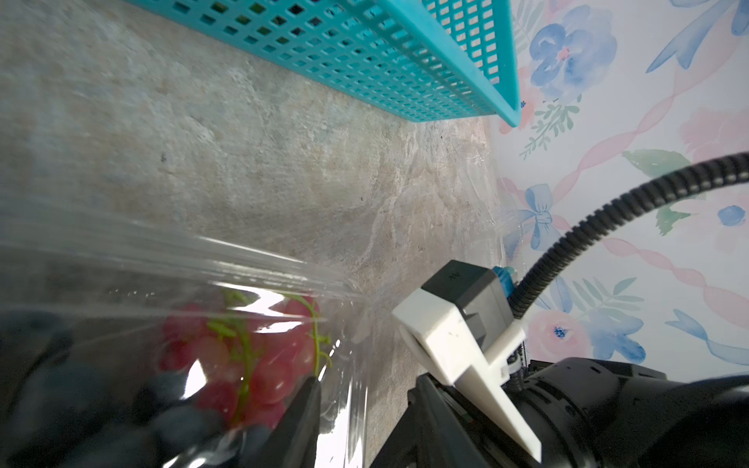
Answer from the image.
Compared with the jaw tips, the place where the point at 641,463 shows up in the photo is lower.
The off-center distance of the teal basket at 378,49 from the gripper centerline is 5 mm to the right.
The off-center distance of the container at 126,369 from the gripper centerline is 101 mm to the left.
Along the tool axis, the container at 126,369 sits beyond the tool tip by 11 mm.
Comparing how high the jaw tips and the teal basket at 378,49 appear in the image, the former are lower.
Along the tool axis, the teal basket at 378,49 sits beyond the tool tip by 107 mm.
